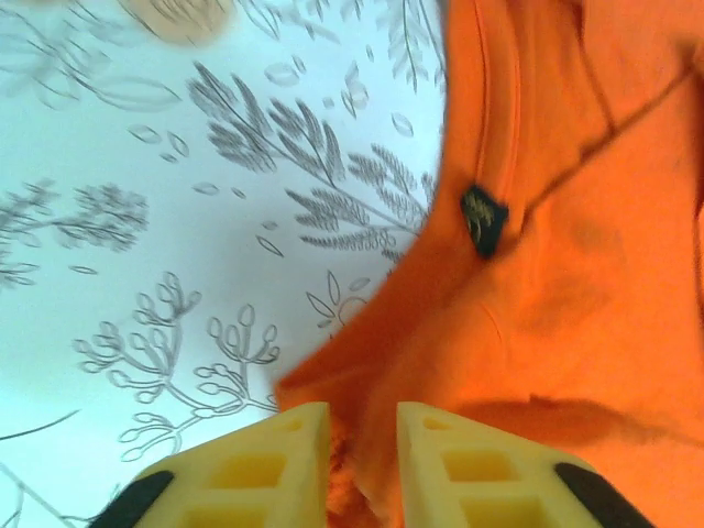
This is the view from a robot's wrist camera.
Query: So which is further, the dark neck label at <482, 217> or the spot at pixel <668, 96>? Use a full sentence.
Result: When the dark neck label at <482, 217> and the spot at pixel <668, 96> are compared by camera distance, the farther is the spot at pixel <668, 96>.
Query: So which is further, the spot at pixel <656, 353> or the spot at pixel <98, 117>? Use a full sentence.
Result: When the spot at pixel <656, 353> and the spot at pixel <98, 117> are compared by camera distance, the farther is the spot at pixel <656, 353>.
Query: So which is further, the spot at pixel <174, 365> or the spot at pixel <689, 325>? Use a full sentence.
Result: When the spot at pixel <174, 365> and the spot at pixel <689, 325> are compared by camera distance, the farther is the spot at pixel <689, 325>.
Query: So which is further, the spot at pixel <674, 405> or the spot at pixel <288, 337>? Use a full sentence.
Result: When the spot at pixel <674, 405> and the spot at pixel <288, 337> are compared by camera distance, the farther is the spot at pixel <674, 405>.
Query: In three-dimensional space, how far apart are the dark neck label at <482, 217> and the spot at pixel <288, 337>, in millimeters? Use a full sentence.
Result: The Euclidean distance from the dark neck label at <482, 217> to the spot at pixel <288, 337> measures 68 millimeters.
